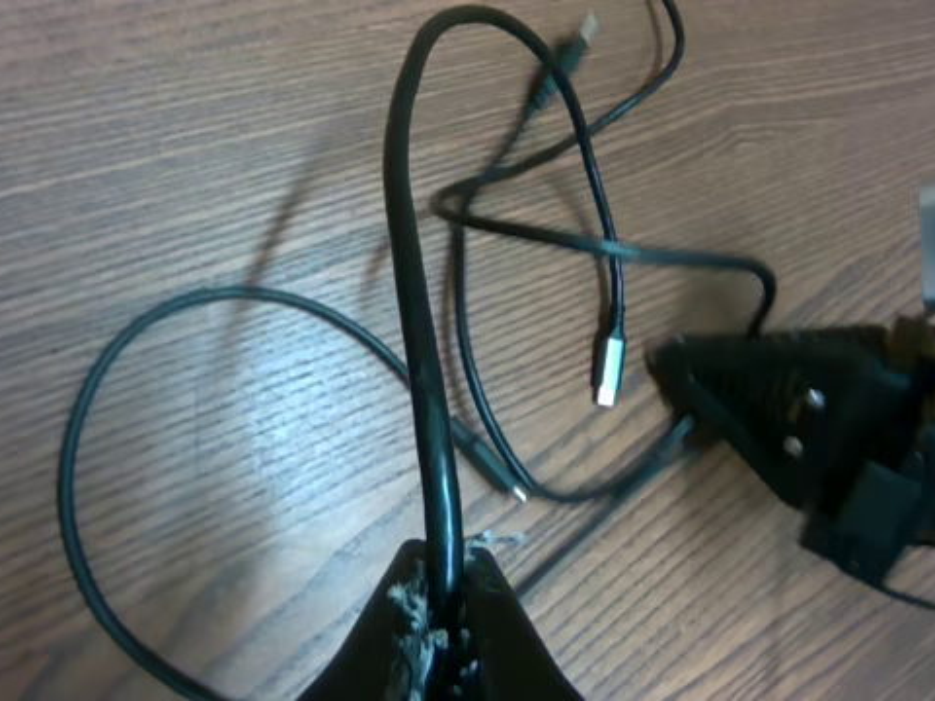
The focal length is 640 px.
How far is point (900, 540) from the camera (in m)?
0.198
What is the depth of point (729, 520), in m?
0.282
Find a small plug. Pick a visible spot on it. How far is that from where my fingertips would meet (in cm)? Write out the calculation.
Where the fingertips would meet: at (449, 576), depth: about 9.5 cm
Small plug: at (612, 353), depth: about 26.5 cm
Ahead = object depth - fingertip depth = 26.5 - 9.5 = 17.0 cm
Right of the fingertips: about 6.7 cm
Down from the fingertips: about -3.3 cm
Straight-line distance = sqrt(ahead^2 + right^2 + down^2) = sqrt(17.0^2 + 6.7^2 + (-3.3)^2) = 18.6 cm
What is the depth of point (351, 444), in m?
0.224
